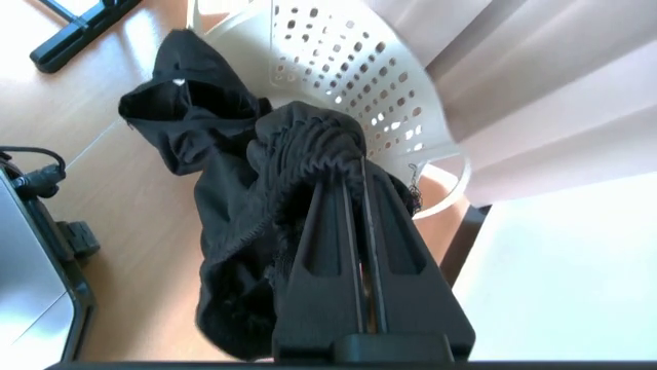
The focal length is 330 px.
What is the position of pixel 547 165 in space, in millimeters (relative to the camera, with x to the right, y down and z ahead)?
(427, -39, 640)

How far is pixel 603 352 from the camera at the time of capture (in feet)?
1.397

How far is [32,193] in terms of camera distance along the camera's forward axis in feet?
1.527

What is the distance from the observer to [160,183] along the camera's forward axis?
71.3 centimetres

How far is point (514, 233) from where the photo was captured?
0.698 meters

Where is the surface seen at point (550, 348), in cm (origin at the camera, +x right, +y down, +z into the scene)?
(32.8, 24.0, 48.3)

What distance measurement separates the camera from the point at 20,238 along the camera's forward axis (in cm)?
42.6

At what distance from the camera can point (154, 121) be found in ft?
1.442

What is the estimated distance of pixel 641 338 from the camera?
0.402 meters

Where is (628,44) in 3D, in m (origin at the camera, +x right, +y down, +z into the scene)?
(0.365, -0.172, 0.398)

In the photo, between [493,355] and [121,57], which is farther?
[121,57]

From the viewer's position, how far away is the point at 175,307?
0.670 m

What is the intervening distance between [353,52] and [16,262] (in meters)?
0.619

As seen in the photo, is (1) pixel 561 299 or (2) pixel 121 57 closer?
(1) pixel 561 299

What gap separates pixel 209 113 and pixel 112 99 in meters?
0.436

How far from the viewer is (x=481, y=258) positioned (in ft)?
2.418

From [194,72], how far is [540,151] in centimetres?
62.2

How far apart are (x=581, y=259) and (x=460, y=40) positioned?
402 mm

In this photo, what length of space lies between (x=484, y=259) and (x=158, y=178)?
0.731m

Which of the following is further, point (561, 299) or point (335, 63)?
point (335, 63)

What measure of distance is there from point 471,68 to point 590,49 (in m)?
0.161
